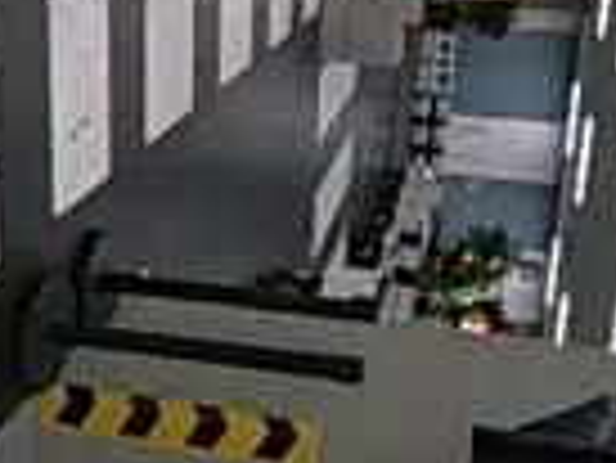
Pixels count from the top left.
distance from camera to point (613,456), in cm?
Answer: Approximately 179.0 cm
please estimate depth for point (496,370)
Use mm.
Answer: Approximately 3067 mm
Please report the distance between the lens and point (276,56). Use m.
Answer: Approximately 5.339 m
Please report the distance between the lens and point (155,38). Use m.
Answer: Approximately 3.348 m
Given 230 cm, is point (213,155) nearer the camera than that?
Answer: No
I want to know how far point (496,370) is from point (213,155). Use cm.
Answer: Approximately 177.5 cm
